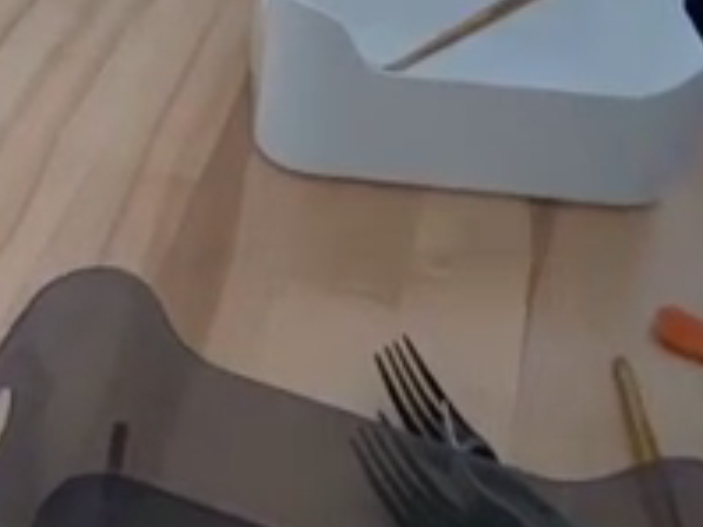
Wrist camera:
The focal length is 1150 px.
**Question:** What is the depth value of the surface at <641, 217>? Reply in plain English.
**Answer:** It's 53.7 centimeters away.

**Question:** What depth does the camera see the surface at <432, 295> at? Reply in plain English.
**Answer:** Close to 46.9 centimeters.

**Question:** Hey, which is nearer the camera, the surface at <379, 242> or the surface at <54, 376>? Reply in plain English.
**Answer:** Pretty sure it's the surface at <54, 376>.

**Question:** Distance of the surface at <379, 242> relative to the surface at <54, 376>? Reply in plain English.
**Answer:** They're about 19.4 centimeters apart.

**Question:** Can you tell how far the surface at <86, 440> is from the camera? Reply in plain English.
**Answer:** 36.0 centimeters.

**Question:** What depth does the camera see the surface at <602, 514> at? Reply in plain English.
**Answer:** Close to 39.3 centimeters.

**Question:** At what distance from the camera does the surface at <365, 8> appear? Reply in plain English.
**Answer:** Somewhere near 55.2 centimeters.

